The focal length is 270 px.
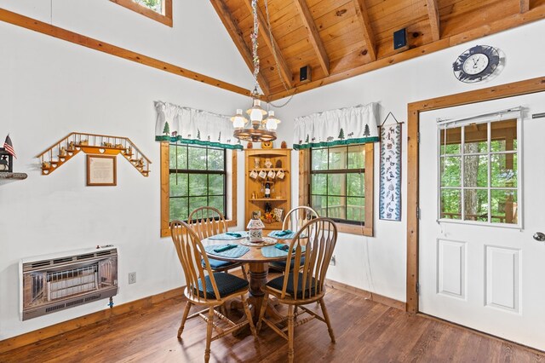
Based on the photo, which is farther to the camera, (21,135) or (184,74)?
(184,74)

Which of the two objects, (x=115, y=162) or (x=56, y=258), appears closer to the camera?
(x=56, y=258)

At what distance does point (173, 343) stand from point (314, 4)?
12.9 feet

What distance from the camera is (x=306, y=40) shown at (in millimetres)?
3678

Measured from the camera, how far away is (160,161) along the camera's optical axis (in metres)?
3.20

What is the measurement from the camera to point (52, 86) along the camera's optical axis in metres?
2.46

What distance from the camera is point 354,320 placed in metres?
2.69

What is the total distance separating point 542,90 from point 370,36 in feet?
5.57

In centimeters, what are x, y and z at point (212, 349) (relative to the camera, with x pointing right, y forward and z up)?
(-49, 220, -138)

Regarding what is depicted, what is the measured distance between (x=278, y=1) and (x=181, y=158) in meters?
2.38

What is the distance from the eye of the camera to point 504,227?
2.35m

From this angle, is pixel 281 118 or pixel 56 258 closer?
pixel 56 258

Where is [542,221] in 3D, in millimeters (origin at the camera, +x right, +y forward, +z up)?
(2205, 2180, -323)

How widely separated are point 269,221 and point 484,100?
2980mm

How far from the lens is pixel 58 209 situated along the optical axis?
249 centimetres

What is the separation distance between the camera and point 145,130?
10.1 feet

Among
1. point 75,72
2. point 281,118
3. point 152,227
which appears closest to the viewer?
point 75,72

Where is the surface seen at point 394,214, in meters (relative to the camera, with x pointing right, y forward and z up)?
(1.38, 3.02, -0.37)

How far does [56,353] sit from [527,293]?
3.91 m

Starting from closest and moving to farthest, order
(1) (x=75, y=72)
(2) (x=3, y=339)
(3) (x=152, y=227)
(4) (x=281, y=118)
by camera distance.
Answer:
1. (2) (x=3, y=339)
2. (1) (x=75, y=72)
3. (3) (x=152, y=227)
4. (4) (x=281, y=118)

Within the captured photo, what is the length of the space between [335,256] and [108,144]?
301 cm

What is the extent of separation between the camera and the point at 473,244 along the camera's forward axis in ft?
8.24

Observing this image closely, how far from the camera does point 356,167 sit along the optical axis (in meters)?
3.46
